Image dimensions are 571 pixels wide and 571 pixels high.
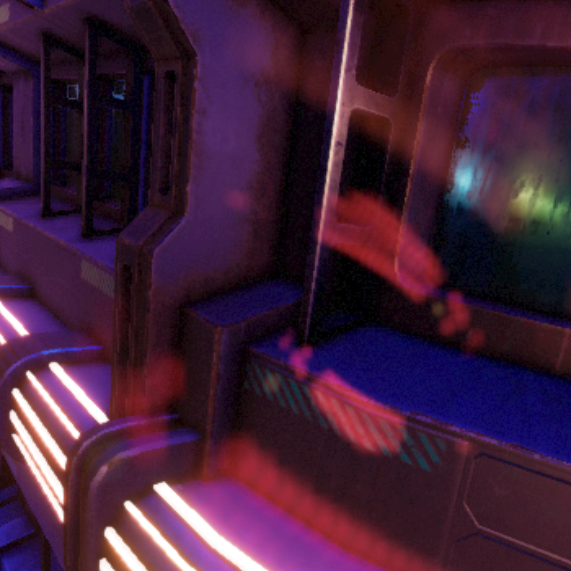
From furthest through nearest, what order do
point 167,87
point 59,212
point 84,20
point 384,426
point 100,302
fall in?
point 59,212 > point 84,20 > point 100,302 > point 167,87 > point 384,426

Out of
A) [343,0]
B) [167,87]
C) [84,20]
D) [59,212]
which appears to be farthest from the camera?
[59,212]

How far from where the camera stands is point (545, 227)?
2190 millimetres

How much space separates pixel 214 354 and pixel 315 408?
52cm

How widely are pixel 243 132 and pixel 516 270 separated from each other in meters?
1.43

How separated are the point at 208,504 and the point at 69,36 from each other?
4.32 metres

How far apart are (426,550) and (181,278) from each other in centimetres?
161

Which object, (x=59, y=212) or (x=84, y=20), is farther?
(x=59, y=212)

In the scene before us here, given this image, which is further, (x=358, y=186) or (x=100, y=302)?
(x=100, y=302)

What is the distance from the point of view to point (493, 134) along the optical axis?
2.35 m

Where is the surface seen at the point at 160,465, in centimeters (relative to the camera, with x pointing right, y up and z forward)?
(-54, -81, 235)

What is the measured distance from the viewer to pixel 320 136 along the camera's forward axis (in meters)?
2.60

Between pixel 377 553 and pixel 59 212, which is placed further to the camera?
pixel 59 212

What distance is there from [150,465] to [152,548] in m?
0.36

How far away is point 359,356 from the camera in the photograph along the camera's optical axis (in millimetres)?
2211

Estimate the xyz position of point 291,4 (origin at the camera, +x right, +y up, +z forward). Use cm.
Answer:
(5, 124, 250)

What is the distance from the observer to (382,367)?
6.91 feet

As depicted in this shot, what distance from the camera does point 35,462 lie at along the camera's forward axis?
325cm

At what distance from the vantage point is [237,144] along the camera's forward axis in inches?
103

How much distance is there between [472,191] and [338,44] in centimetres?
88

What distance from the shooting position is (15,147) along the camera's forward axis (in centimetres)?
734

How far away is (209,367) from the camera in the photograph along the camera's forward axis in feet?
7.76

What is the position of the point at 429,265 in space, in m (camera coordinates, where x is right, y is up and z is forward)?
(0.74, 0.10, 2.58)
